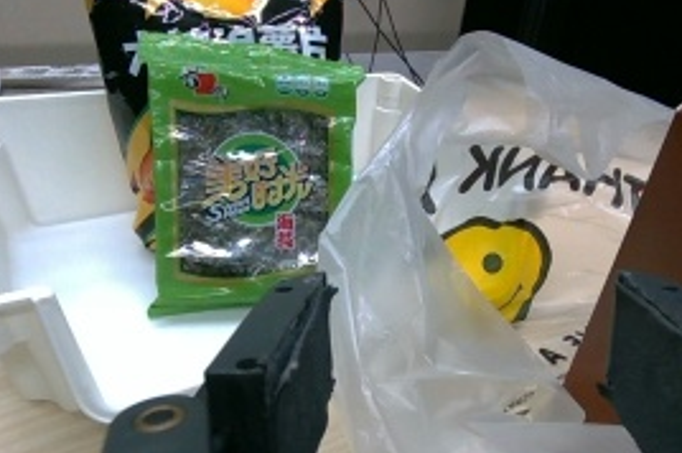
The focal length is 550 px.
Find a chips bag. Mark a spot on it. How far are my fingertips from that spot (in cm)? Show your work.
Where the fingertips would meet: at (474, 309), depth: about 11.4 cm
Chips bag: at (253, 103), depth: about 29.1 cm
Forward = object depth - fingertip depth = 29.1 - 11.4 = 17.7 cm
Right of the fingertips: about -10.1 cm
Down from the fingertips: about -9.7 cm
Total distance = sqrt(forward^2 + right^2 + down^2) = sqrt(17.7^2 + (-10.1)^2 + (-9.7)^2) = 22.6 cm
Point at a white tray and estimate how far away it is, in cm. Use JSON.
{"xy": [44, 265], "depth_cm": 32.1}
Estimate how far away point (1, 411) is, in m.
0.24
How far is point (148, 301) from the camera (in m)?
0.31
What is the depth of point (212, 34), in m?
0.29
